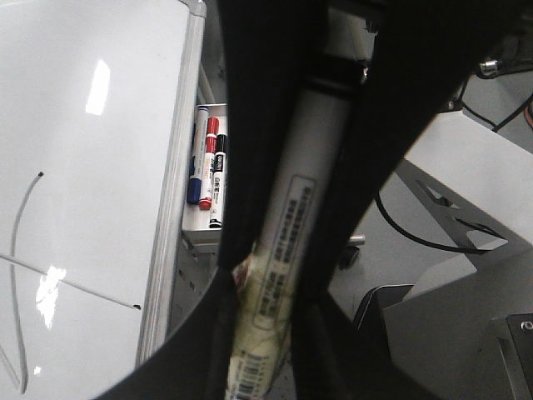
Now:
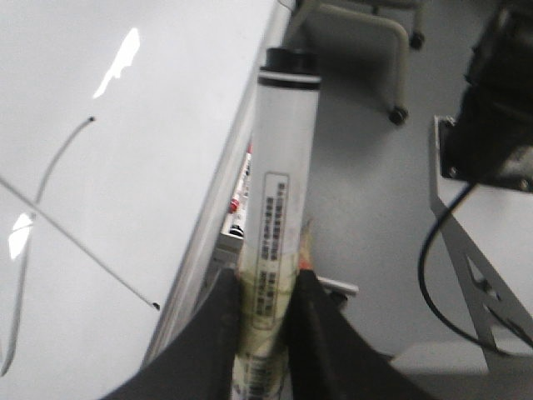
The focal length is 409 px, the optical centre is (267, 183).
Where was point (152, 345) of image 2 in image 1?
[142, 339]
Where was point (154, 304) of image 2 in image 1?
[135, 306]
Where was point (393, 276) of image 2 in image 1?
[395, 214]
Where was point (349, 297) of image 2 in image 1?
[359, 246]
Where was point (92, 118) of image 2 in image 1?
[41, 173]
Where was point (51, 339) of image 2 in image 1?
[55, 356]
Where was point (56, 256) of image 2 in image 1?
[39, 292]
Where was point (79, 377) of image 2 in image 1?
[87, 378]
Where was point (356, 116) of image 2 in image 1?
hidden
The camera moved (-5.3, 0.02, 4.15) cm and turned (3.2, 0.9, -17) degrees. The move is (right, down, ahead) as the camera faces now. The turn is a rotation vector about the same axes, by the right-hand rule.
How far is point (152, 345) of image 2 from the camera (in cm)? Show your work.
In image 1: (142, 339)
Lens distortion: small
With the camera's turn undone = (142, 339) rotated by (-3.2, -0.9, 17) degrees = (88, 320)
Parallax in x = 88 - 152 = -64 px
Pixels from centre = 88 - 267 = -179 px
Depth = (focal length × move right - pixels from centre × move ahead) / parallax = (409 × (-5.3) - (-179) × 4.15) / (-64) = (-2167.7 - (-742.85)) / (-64) = -1424.85 / (-64) = 22.3 cm
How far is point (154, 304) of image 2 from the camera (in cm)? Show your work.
In image 1: (135, 306)
Lens distortion: small
With the camera's turn undone = (135, 306) rotated by (-3.2, -0.9, 17) degrees = (91, 286)
Parallax in x = 91 - 154 = -63 px
Pixels from centre = 91 - 267 = -176 px
Depth = (focal length × move right - pixels from centre × move ahead) / parallax = (409 × (-5.3) - (-176) × 4.15) / (-63) = (-2167.7 - (-730.4)) / (-63) = -1437.3 / (-63) = 22.8 cm
